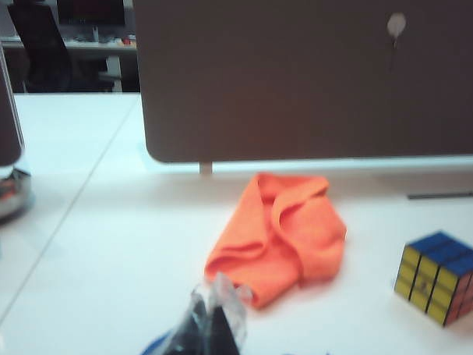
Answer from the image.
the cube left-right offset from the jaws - 19 cm right
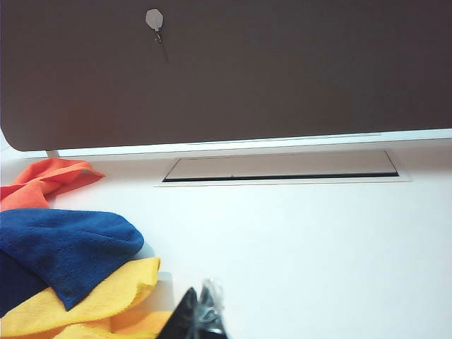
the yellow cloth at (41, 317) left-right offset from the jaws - 15 cm left
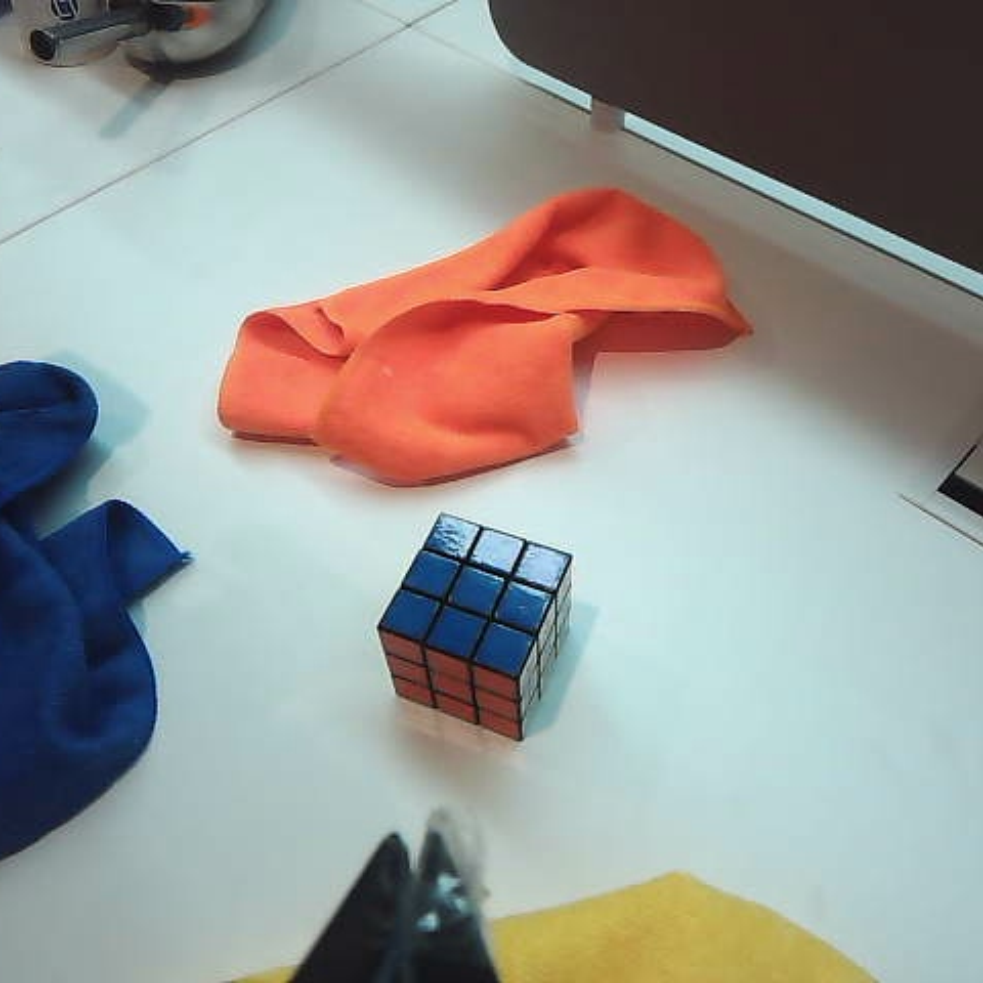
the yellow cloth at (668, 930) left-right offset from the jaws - 6 cm right
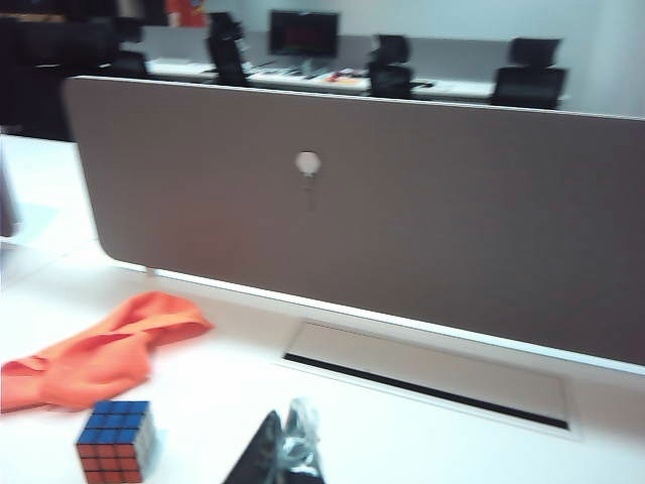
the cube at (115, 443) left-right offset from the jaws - 20 cm left
